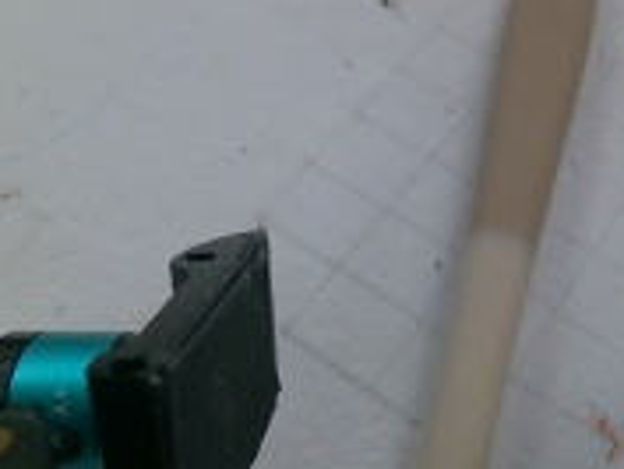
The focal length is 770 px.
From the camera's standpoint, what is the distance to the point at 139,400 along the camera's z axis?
0.239ft

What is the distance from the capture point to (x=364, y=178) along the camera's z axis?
0.637ft

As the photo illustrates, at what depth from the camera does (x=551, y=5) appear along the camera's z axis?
20.3 cm

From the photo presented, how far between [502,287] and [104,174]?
103mm

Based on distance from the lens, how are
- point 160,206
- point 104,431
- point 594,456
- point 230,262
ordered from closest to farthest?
point 104,431 → point 230,262 → point 594,456 → point 160,206

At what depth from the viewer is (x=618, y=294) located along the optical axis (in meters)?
0.171

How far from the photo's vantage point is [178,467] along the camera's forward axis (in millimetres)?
74

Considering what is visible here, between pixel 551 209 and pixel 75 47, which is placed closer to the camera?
pixel 551 209

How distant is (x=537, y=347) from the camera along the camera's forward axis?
0.167 m

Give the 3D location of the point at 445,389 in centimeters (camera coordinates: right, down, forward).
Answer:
(2.9, 3.4, 16.3)

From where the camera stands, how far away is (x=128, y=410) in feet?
0.240

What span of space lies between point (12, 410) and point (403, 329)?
10.7 centimetres

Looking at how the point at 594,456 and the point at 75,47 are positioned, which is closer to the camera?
the point at 594,456

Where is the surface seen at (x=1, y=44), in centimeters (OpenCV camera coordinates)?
(-8.4, -5.3, 22.8)

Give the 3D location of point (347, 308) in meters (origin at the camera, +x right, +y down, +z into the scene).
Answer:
(0.009, 0.017, 0.176)

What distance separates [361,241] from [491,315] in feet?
0.119

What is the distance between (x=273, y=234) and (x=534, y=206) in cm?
6.3

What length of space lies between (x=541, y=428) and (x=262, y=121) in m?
0.106

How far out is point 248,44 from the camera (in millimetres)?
221

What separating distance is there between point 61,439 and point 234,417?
0.71 inches

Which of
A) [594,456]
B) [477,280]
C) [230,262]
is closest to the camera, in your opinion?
[230,262]

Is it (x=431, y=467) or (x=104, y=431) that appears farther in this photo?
(x=431, y=467)

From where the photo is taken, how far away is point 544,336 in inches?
6.60
